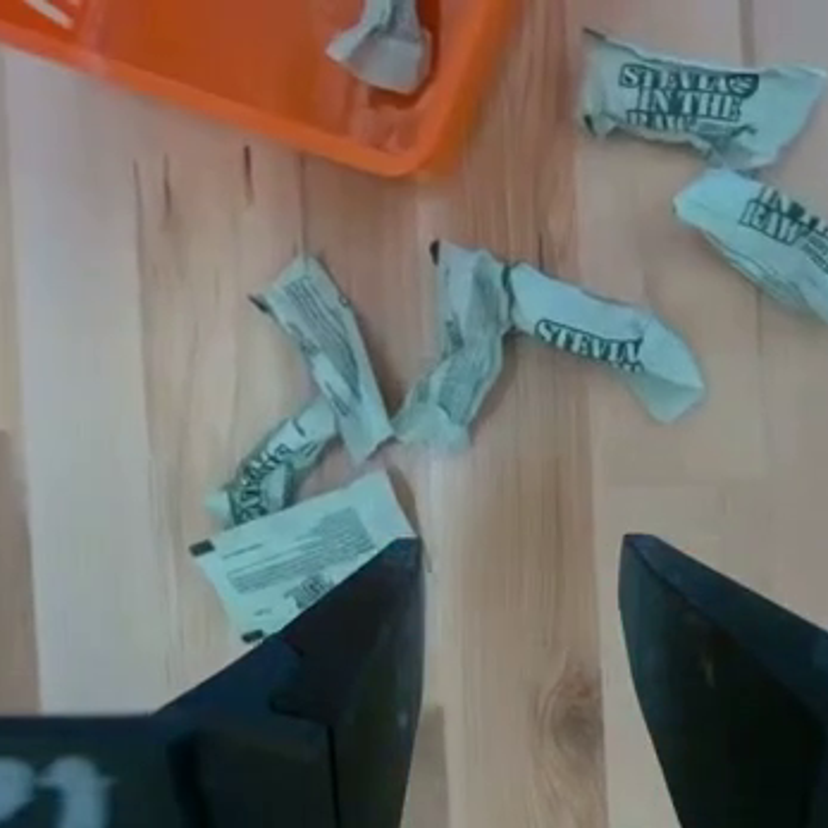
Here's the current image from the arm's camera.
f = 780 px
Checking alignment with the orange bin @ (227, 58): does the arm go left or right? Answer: left
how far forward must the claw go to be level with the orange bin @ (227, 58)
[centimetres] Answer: 15.2 cm
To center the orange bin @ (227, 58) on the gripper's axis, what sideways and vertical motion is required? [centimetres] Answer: 7.8 cm left, 8.3 cm up
